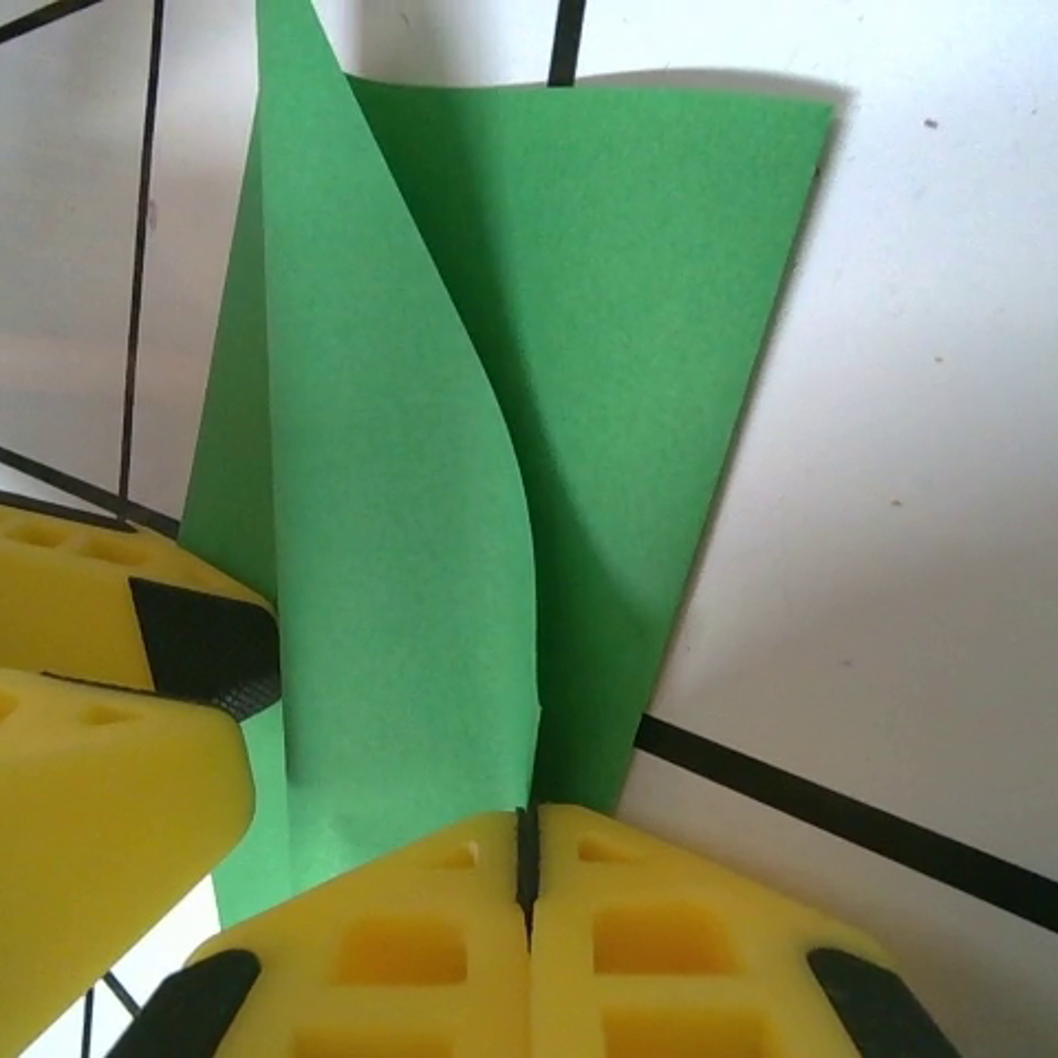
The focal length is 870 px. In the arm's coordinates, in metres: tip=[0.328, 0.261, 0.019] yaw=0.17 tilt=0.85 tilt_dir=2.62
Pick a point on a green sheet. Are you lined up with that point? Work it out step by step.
Green sheet: pixel (578, 252)
Where the gripper would land if lowered vertically: (576, 841)
Error right in the image ≈ 0.005 m
Error up in the image ≈ 0.066 m
Image right, in the arm's axes = (cos(yaw), sin(yaw)) = (cos(0.17), sin(0.17)) = (0.986, 0.169)
Image up, in the arm's axes = (-sin(yaw), cos(yaw)) = (-0.169, 0.986)
Move = error right × image right + error up × image up = 0.005 × (0.986, 0.169) + 0.066 × (-0.169, 0.986) = (-0.006, 0.066) m
New position = tip + move = (0.328, 0.261) + (-0.006, 0.066) = (0.322, 0.327) m
Length of the move = √((-0.006)² + 0.066²) = 0.066 m
Lined up (within 0.02 m)? 0.066 ≥ 0.02, so no
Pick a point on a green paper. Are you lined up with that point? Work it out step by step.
Green paper: pixel (406, 574)
Where the gripper would land if lowered vertically: (576, 841)
Error right in the image ≈ -0.017 m
Error up in the image ≈ 0.030 m
Image right, in the arm's axes = (cos(yaw), sin(yaw)) = (cos(0.17), sin(0.17)) = (0.986, 0.169)
Image up, in the arm's axes = (-sin(yaw), cos(yaw)) = (-0.169, 0.986)
Move = error right × image right + error up × image up = -0.017 × (0.986, 0.169) + 0.030 × (-0.169, 0.986) = (-0.022, 0.027) m
New position = tip + move = (0.328, 0.261) + (-0.022, 0.027) = (0.306, 0.288) m
Length of the move = √((-0.022)² + 0.027²) = 0.035 m
Lined up (within 0.02 m)? 0.035 ≥ 0.02, so no
